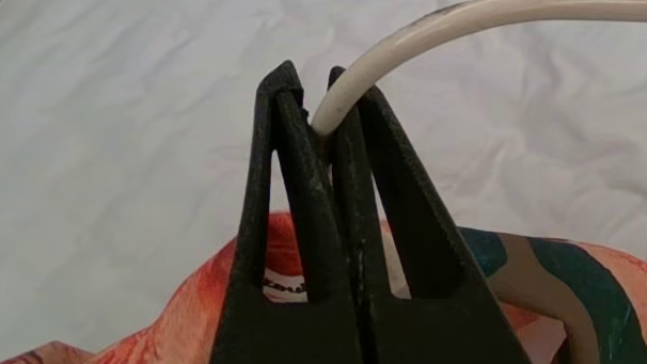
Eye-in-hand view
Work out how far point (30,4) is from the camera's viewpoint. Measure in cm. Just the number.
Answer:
71.9
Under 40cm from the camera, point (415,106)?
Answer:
no
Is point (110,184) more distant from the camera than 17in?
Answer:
yes
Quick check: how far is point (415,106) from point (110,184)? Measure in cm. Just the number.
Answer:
26.5
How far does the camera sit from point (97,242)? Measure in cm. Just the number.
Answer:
55.4
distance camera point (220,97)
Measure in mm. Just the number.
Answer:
596
